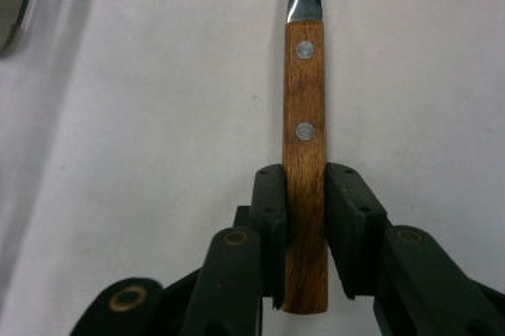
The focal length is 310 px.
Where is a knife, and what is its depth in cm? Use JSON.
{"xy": [305, 136], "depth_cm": 9.0}
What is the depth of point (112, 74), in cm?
11.7
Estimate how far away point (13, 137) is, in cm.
11.9
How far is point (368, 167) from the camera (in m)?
0.111
